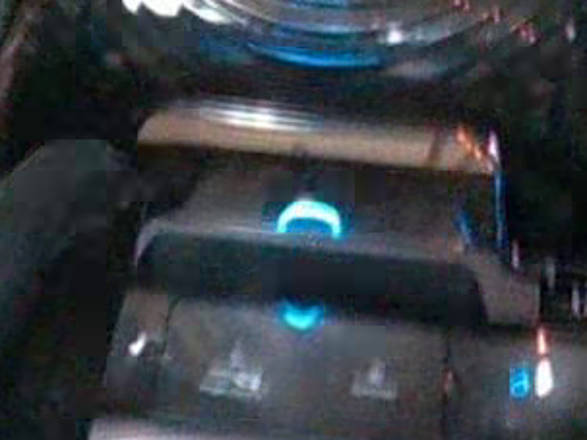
Input: Find which of the surface at (99, 363) and the surface at (473, 140) lies farther from the camera.
Output: The surface at (473, 140).
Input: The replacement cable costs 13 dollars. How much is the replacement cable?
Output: The replacement cable costs 13 dollars.
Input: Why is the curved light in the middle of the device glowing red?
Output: It's glowing blue, not red.
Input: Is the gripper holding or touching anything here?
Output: I can't make out a gripper holding or touching anything in this dark, blurry view.
Input: How far is the spot at (324, 355) from me, looking through this camera, in m?
Output: Approx. 0.422 m.
Input: What's the distance from my viewpoint to the surface at (200, 22), in m?
Output: Approx. 0.473 m.
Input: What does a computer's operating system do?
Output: It manages the computer's hardware and lets other programs run on it.
Input: Distance of the surface at (310, 62) from the lens, in m?
Output: Approx. 0.463 m.
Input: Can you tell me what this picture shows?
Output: It is a dark, blurry close-up of a greyish device with glowing blue lights near its middle and shiny curved surfaces behind it.
